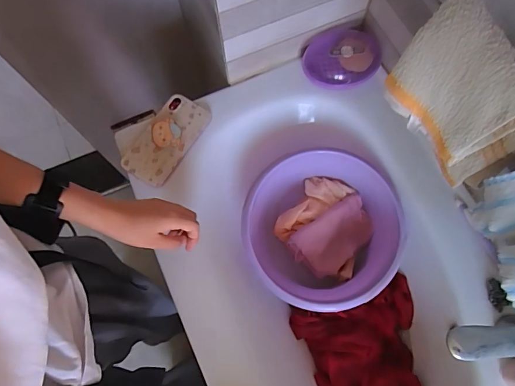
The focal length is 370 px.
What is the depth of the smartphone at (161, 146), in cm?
59.1
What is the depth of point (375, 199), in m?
0.57
